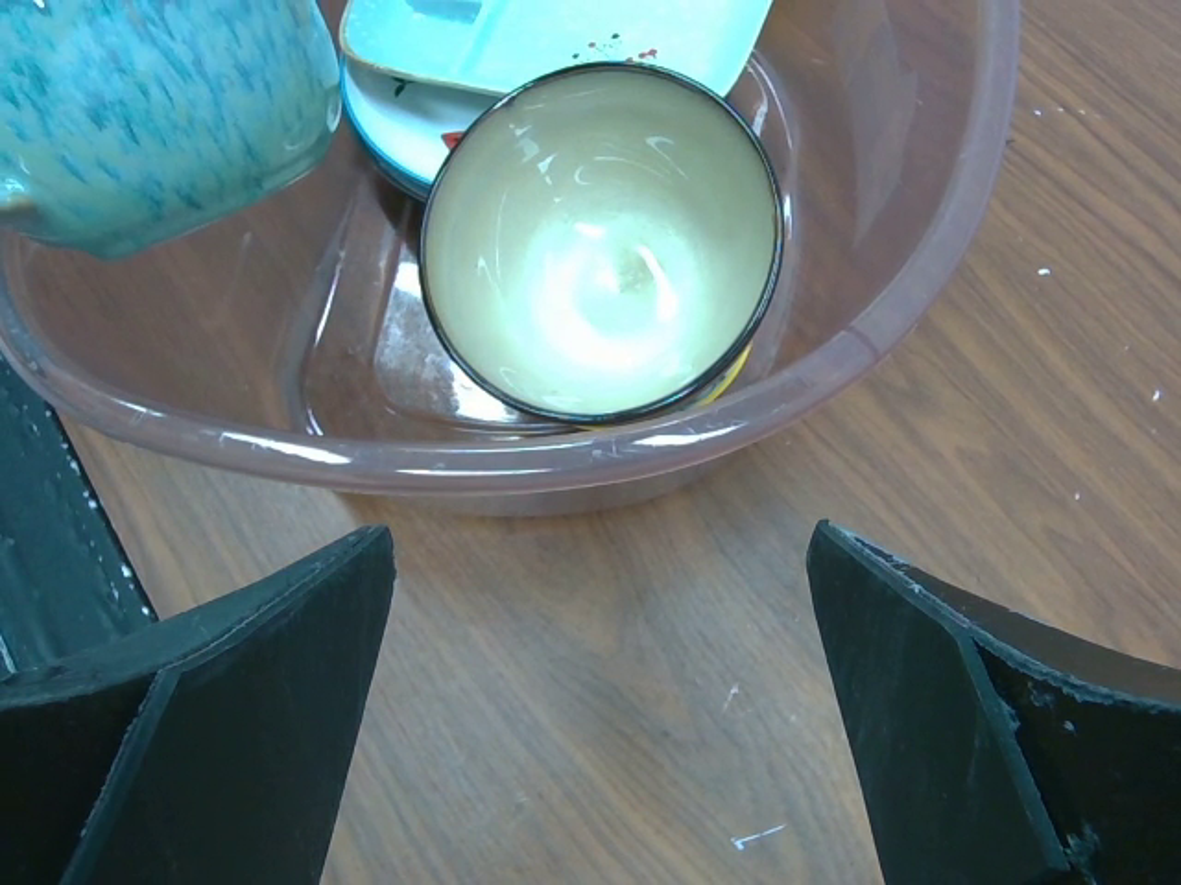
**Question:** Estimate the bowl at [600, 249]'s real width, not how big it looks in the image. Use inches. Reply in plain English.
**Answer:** The estimated width of the bowl at [600, 249] is 5.1 inches.

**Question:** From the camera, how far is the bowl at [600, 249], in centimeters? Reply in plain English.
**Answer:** From the viewpoint of this photo, the bowl at [600, 249] is 30.6 centimeters away.

